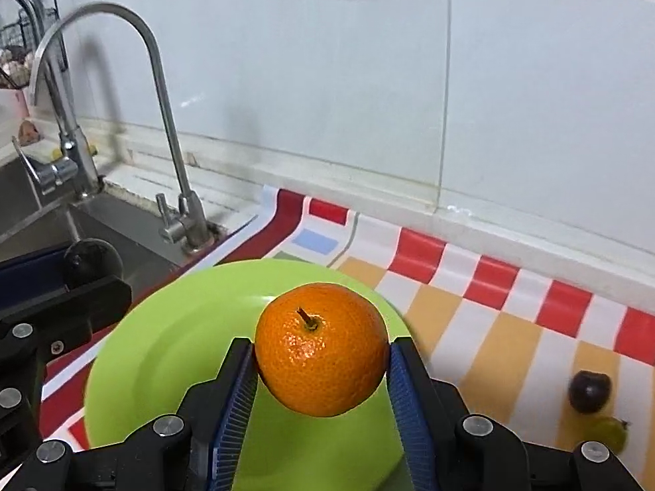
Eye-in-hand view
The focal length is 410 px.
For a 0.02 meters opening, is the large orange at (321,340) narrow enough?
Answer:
No
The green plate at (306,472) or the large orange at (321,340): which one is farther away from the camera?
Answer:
The green plate
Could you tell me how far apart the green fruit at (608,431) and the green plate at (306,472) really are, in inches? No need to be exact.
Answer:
7 inches
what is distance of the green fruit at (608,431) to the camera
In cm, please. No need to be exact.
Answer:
18 centimeters
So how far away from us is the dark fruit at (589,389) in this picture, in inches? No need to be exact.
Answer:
8 inches
